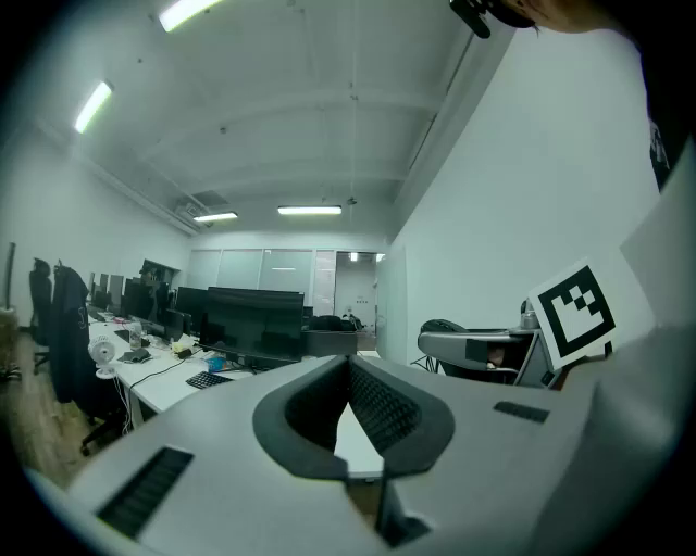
When you look at this photo, can you tell me which of the two, the spot at pixel 335,186 or the spot at pixel 423,176, is positioned farther away from the camera that took it? -> The spot at pixel 335,186
When you look at this photo, can you tell me which of the two, the spot at pixel 377,261 or the spot at pixel 443,240, is positioned farther away from the camera that took it? -> The spot at pixel 377,261
When you look at this photo, can you tell me which of the two, the spot at pixel 440,256 or the spot at pixel 284,240, is positioned farther away from the camera that took it? -> The spot at pixel 284,240
If you measured straight from the spot at pixel 443,240 to the spot at pixel 219,263 with a ruler, what would you get? -> 521 cm
Estimate how far from the lens the spot at pixel 219,263 is. -> 391 cm
